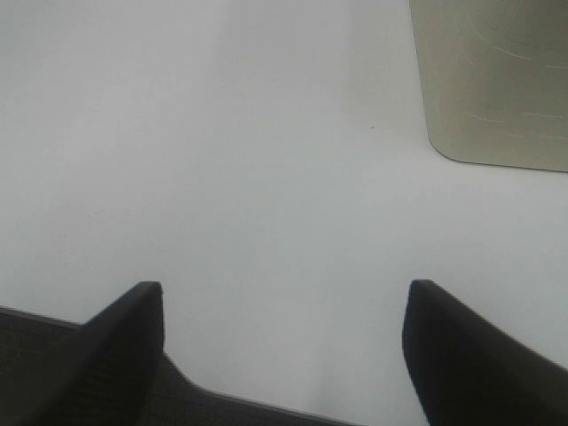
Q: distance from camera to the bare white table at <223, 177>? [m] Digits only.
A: 0.399
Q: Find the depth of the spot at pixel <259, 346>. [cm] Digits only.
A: 32.0
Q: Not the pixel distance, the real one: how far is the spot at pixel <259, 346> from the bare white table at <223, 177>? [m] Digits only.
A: 0.153
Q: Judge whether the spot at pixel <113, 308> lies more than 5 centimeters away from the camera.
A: Yes
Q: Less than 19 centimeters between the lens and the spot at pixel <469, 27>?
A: No
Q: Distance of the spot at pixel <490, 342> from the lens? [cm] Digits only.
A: 8.6
